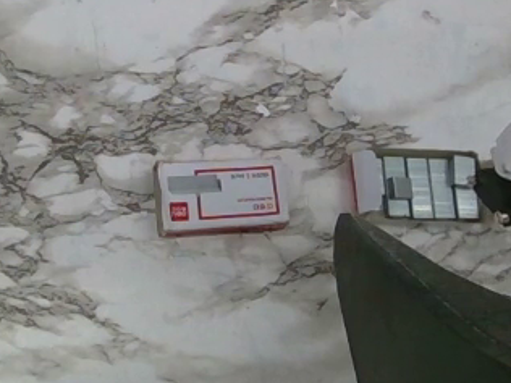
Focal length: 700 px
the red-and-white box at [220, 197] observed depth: 367 millimetres
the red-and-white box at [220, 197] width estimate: 38 millimetres
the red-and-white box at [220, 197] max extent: 68 millimetres
